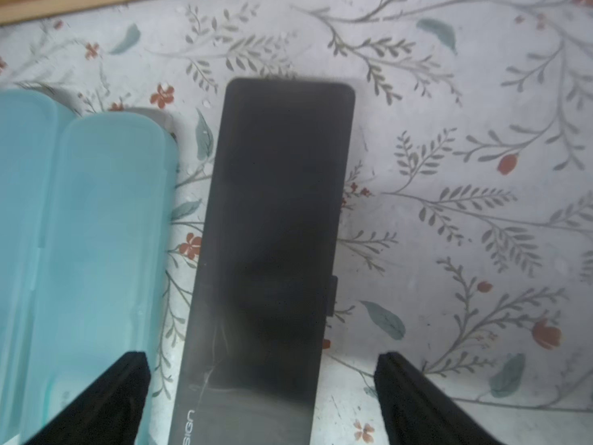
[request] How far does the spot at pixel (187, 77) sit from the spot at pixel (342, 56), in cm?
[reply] 10.2
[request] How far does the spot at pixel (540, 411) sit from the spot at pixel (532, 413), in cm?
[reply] 0.4
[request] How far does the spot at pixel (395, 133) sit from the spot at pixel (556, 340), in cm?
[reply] 12.4
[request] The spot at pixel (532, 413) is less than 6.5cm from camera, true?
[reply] no
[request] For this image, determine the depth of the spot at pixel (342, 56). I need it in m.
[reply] 0.171
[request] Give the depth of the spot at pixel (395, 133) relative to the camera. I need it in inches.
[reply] 6.5
